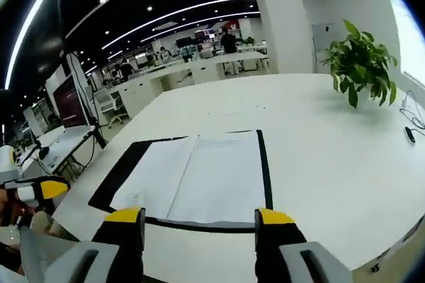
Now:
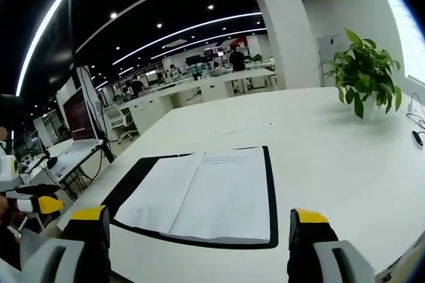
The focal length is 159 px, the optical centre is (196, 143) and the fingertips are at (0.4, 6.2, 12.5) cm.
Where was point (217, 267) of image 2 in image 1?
[216, 251]
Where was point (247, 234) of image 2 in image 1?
[244, 218]
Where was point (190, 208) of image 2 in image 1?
[185, 193]
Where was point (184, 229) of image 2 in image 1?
[181, 214]
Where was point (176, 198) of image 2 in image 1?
[172, 183]
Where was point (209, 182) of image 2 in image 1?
[204, 166]
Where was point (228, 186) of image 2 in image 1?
[223, 170]
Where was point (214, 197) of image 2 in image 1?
[210, 181]
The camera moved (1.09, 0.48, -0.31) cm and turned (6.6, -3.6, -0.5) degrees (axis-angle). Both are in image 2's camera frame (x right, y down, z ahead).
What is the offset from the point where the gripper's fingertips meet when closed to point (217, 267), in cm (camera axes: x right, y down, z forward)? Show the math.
Same point in image 1: (216, 251)
Lens distortion: too large to triangulate
Depth ≈ 19.4 cm
Right of the camera ≈ 3.4 cm
Down from the camera ≈ 19.9 cm
From the fingertips = (right, down, depth) - fingertips = (3.4, 19.9, 19.4) - (0.4, 6.2, 12.5) = (3.0, 13.7, 6.9) cm
Between the fingers? no
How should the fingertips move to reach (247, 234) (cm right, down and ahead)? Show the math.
Same point in image 1: (244, 218)
Lens distortion: too large to triangulate
Depth ≈ 22.4 cm
Right of the camera ≈ 8.6 cm
Down from the camera ≈ 15.3 cm
From the fingertips = (right, down, depth) - fingertips = (8.6, 15.3, 22.4) - (0.4, 6.2, 12.5) = (8.2, 9.1, 9.9) cm
Between the fingers? no
